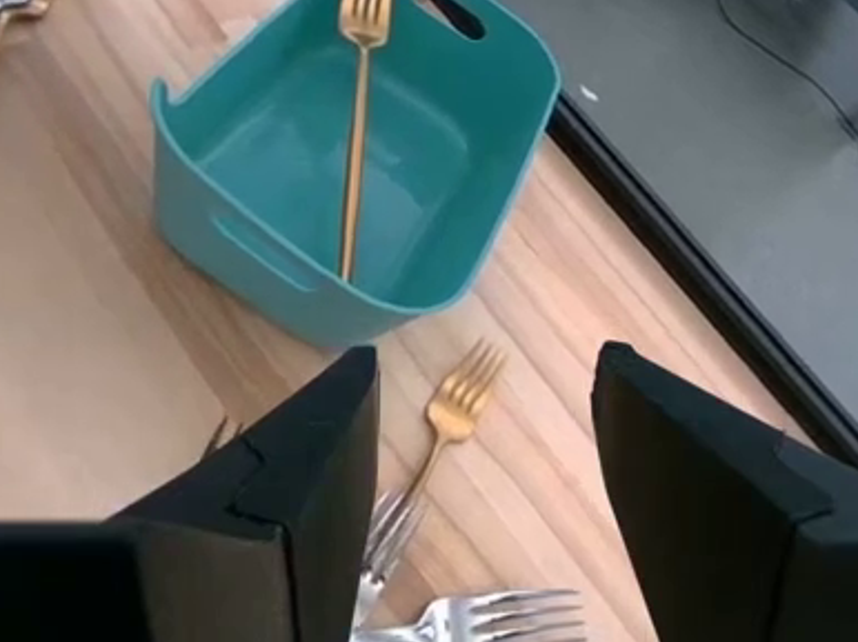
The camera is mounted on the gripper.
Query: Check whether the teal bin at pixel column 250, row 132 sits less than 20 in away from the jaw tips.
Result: Yep
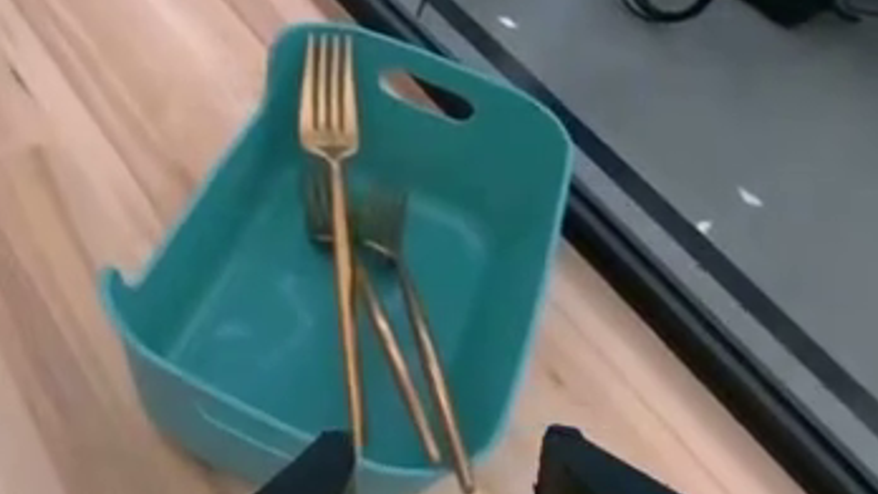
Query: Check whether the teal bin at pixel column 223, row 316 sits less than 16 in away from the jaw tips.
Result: Yep
